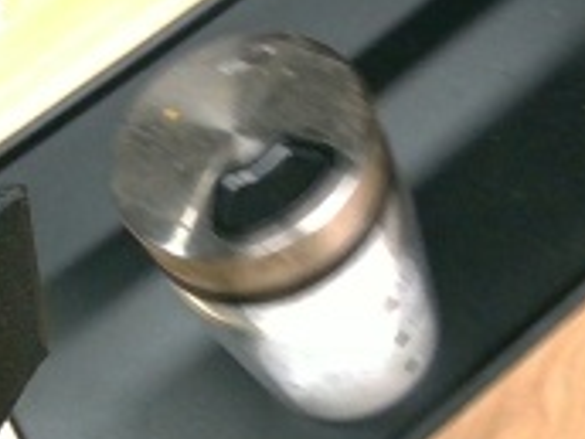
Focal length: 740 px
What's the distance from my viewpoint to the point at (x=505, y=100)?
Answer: 31.9cm
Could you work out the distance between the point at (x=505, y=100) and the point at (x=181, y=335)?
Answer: 17.5cm
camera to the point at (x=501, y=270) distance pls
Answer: 28.5cm
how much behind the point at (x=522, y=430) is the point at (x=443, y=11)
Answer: 9.5cm
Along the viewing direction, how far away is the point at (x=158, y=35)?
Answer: 40.2cm
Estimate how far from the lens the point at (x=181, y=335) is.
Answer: 32.6cm
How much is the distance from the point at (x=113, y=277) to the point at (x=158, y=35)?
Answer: 13.7cm
